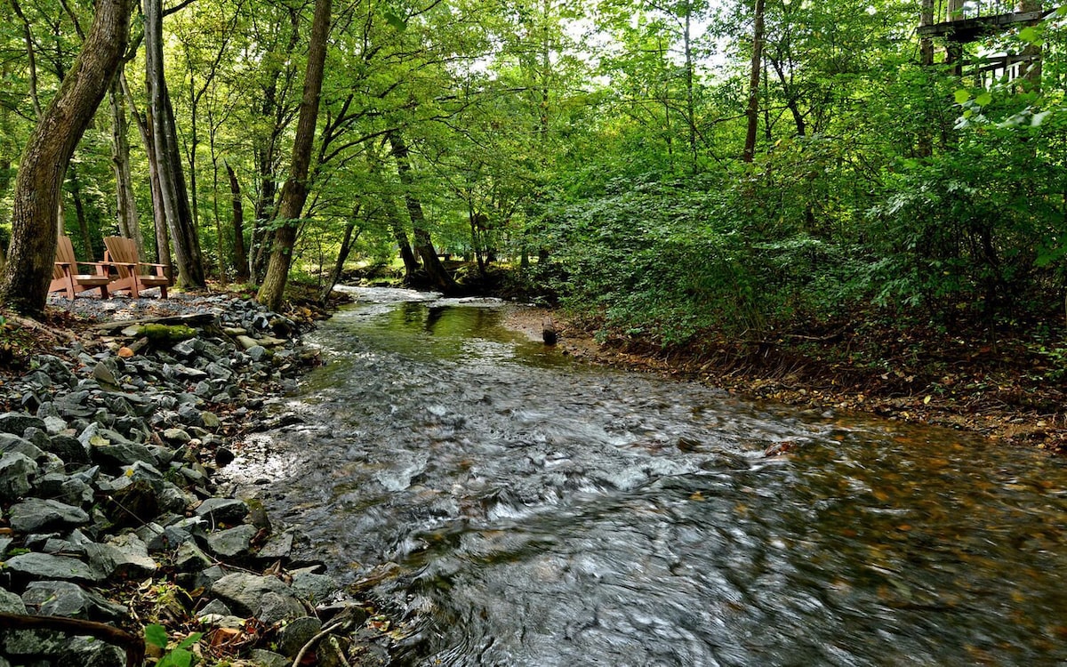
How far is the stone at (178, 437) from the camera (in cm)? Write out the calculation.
Edge pixels: (162, 436), (190, 436)
Actual size ≈ 25.7 cm
Apparent size = 190 − 162 = 28 px
Focal length ≈ 510 px
Distance = focal length × actual size ÷ apparent size = 510 × 25.7 ÷ 28 = 468.1 cm
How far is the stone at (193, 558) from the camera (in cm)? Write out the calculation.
Edge pixels: (173, 564), (212, 564)
Actual size ≈ 21.2 cm
Apparent size = 212 − 173 = 39 px
Distance = focal length × actual size ÷ apparent size = 510 × 21.2 ÷ 39 = 277.2 cm
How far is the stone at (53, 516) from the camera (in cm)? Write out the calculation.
Edge pixels: (9, 519), (87, 513)
Actual size ≈ 38.9 cm
Apparent size = √((87 − 9)² + (519 − 513)²) = 78 px
Distance = focal length × actual size ÷ apparent size = 510 × 38.9 ÷ 78 = 254.3 cm
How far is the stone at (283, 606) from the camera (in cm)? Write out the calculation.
Edge pixels: (255, 617), (302, 604)
Actual size ≈ 24.3 cm
Apparent size = √((302 − 255)² + (617 − 604)²) = 49 px
Distance = focal length × actual size ÷ apparent size = 510 × 24.3 ÷ 49 = 252.9 cm
